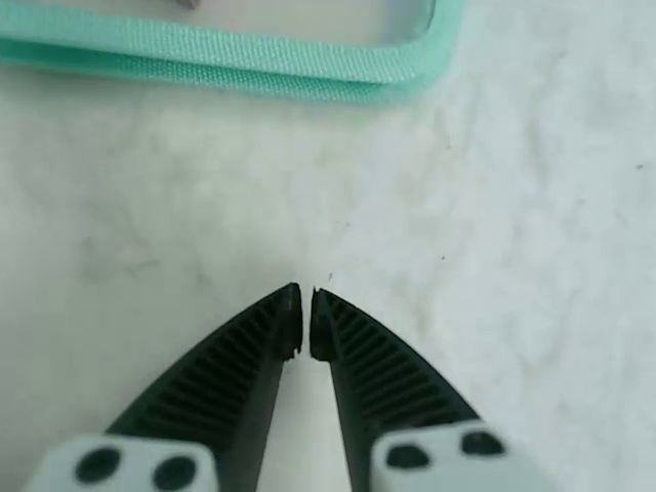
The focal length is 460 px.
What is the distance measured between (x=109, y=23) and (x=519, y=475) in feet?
0.580

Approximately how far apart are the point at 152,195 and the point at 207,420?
106 mm

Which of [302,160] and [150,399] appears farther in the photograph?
[302,160]

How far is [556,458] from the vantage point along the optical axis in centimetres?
18.3

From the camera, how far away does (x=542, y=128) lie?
0.647ft

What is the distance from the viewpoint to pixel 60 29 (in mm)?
155

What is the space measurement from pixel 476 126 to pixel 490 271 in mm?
60

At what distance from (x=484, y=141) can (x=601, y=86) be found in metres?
0.062

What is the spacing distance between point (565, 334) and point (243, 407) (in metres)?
0.147

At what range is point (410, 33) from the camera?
185mm

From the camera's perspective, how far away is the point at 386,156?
184 millimetres

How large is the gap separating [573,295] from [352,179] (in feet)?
0.339

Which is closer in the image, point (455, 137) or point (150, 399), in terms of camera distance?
point (150, 399)

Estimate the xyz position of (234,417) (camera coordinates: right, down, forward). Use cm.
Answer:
(-2.0, 3.4, 9.1)

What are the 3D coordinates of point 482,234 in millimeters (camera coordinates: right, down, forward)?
(59, -5, 188)

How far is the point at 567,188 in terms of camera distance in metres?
0.196

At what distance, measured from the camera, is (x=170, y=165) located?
0.565 feet

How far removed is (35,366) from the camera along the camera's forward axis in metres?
0.159

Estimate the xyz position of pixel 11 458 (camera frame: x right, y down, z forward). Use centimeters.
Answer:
(-11.0, 7.1, 15.4)

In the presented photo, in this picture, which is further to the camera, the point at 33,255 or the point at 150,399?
the point at 33,255

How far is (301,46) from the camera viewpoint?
0.168 meters
